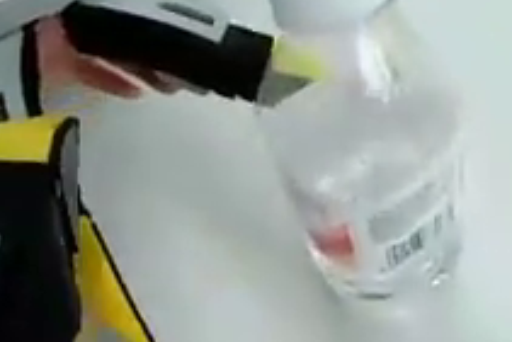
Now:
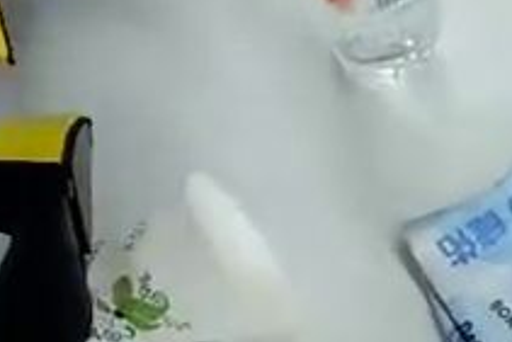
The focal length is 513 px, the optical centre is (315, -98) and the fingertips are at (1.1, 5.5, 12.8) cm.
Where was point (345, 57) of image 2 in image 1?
[346, 289]
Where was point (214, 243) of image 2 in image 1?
out of view
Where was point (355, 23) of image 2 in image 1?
[361, 276]
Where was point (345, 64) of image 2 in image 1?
[345, 295]
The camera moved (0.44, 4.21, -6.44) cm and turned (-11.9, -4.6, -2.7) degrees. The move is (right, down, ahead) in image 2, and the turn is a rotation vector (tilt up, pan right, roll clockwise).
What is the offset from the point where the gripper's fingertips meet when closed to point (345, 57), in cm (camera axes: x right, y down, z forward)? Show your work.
Same point in image 1: (346, 289)
Lens distortion: too large to triangulate
Depth by eye ~ 25.6 cm
Right of the camera ~ 1.5 cm
Down from the camera ~ 8.0 cm
Offset = (right, down, depth) - fingertips = (1.5, 8.0, 25.6) - (1.1, 5.5, 12.8) = (0.4, 2.5, 12.8) cm
Between the fingers? no
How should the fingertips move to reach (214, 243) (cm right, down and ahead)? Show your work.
Same point in image 1: out of view, so can't triangulate
Depth by eye ~ 13.6 cm
Right of the camera ~ -3.3 cm
Down from the camera ~ 11.0 cm
Offset = (right, down, depth) - fingertips = (-3.3, 11.0, 13.6) - (1.1, 5.5, 12.8) = (-4.4, 5.5, 0.8) cm
Between the fingers? no
